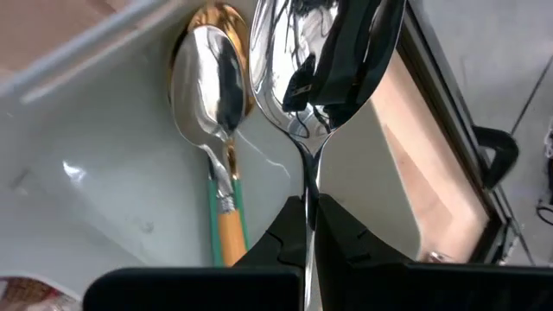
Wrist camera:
The grey bin at <95, 173> has a depth from the camera of 14.0 centimetres.
The 3D distance between the silver spoon at <301, 78> and the grey bin at <95, 173> comes to 11.5 centimetres.
The range from the camera to the spot at pixel <282, 253> is 6.3 centimetres.
The silver spoon at <301, 78> sits 9.5 centimetres from the camera.
In this photo, of the spot at pixel <185, 261> and the spot at pixel <173, 25>, the one closer to the camera is the spot at pixel <173, 25>.
Between the spot at pixel <29, 227> and the spot at pixel <320, 101>, the lens is nearest to the spot at pixel <320, 101>.
The distance from the camera to the spot at pixel <140, 141> is 14.8 centimetres.
